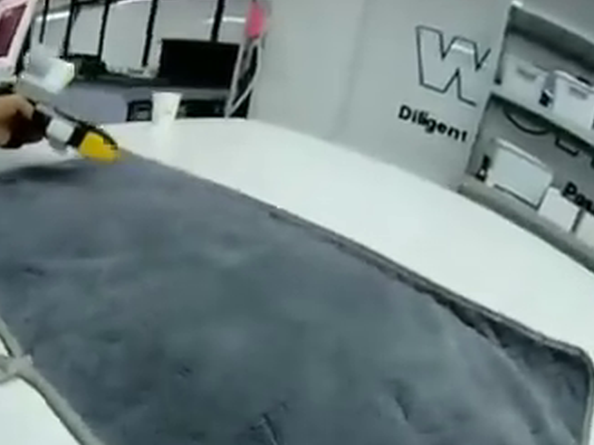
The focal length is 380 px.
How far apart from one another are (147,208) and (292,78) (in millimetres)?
2676

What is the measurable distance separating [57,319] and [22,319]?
25 millimetres

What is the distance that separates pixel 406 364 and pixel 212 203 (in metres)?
0.289

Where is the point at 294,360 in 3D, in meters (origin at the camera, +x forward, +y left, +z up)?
(0.232, 0.001, -0.087)

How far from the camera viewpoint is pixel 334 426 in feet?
0.623

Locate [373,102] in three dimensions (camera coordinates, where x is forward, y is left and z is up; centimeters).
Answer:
(275.8, -58.6, 91.8)

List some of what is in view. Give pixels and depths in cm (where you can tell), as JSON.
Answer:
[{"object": "shelving", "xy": [582, 132]}, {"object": "grey towel", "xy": [256, 404], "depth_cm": 19.1}, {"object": "white desk", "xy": [183, 151], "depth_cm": 70.5}]

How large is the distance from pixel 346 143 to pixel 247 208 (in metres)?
2.564

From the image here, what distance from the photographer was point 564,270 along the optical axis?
73.9 cm

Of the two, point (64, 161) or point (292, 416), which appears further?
point (64, 161)

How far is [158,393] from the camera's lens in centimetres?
17.9

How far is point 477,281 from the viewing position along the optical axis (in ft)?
1.541

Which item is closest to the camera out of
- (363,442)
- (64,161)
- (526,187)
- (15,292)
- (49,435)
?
(49,435)

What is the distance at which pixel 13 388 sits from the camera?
0.501 feet

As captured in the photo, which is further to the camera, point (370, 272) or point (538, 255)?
point (538, 255)

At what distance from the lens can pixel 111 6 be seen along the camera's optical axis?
430.3 centimetres

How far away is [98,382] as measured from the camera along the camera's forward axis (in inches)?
6.83

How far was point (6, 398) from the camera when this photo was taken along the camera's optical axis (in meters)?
0.144
